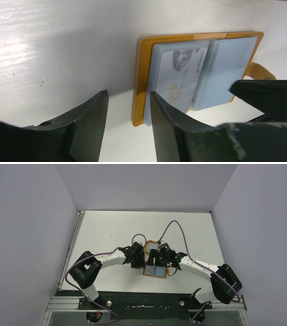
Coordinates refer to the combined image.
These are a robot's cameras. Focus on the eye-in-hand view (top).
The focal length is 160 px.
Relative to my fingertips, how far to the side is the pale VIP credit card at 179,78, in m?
0.051 metres to the right.

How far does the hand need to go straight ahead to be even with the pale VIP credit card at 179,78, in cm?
Around 1.9 centimetres.

